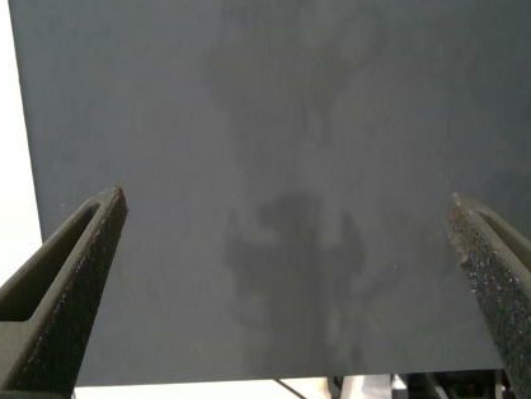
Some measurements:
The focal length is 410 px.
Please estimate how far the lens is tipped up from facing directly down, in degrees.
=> 5
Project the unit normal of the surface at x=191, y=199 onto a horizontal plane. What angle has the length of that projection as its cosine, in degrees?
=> 90
